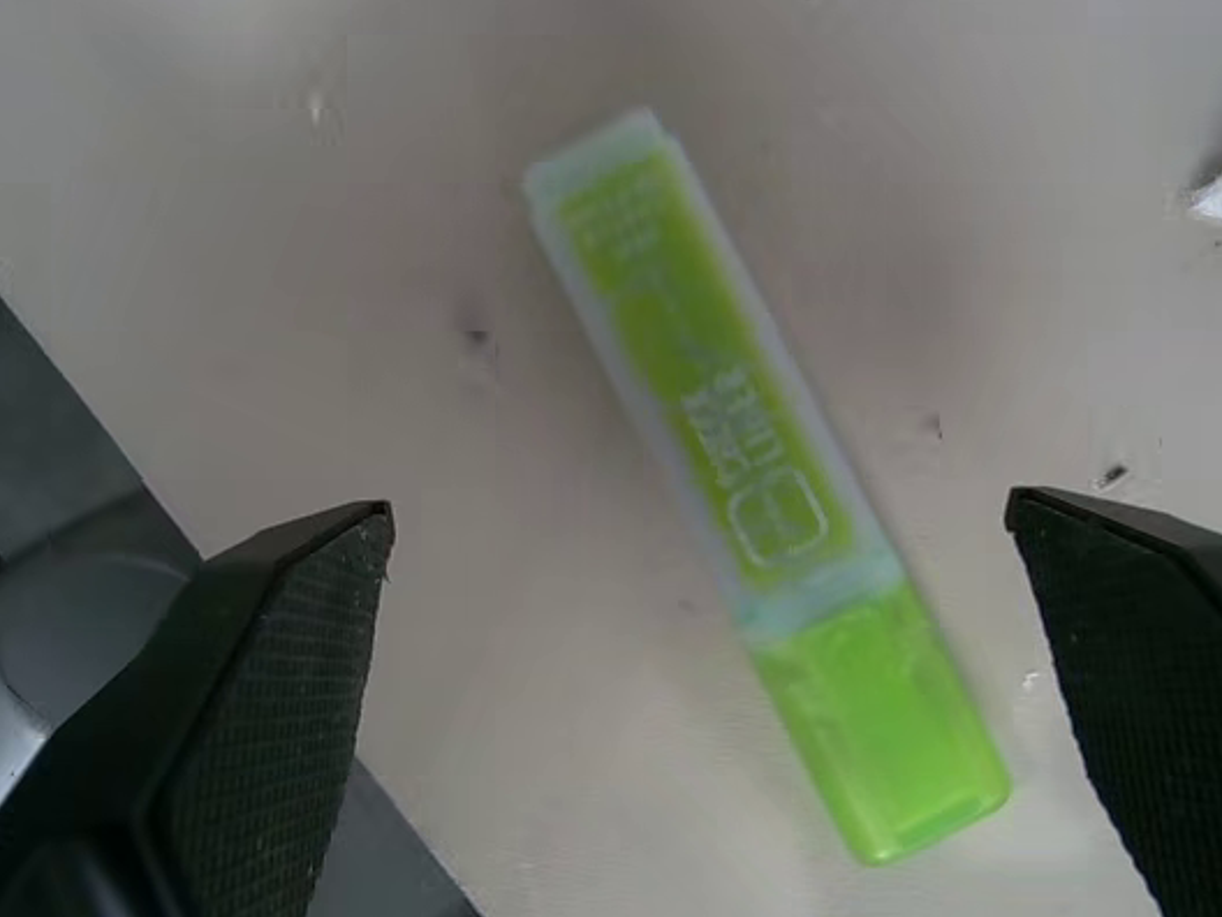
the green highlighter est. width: 0.9 inches
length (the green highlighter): 4.6 inches
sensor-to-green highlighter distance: 5.3 inches
